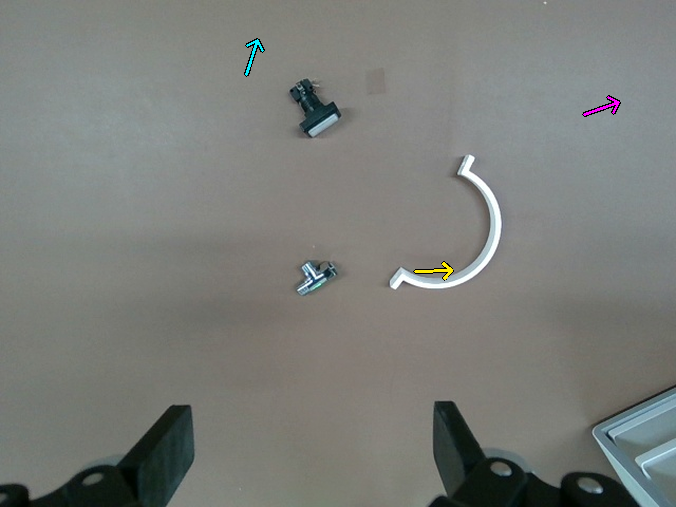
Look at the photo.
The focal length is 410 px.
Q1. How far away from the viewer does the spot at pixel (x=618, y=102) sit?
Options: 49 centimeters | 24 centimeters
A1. 49 centimeters

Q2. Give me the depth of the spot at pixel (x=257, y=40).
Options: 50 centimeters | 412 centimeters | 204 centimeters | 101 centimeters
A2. 50 centimeters

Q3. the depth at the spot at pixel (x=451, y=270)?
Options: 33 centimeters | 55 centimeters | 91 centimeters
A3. 55 centimeters

